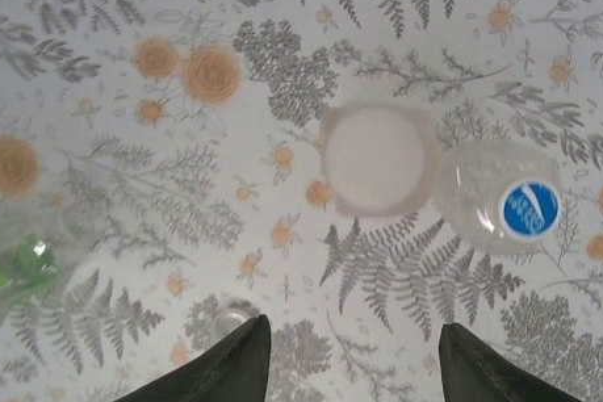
From the fingertips, how far forward (along the gripper axis) is the pale-topped bottle at (377, 159)?
A) 14 cm B) 23 cm C) 38 cm
B)
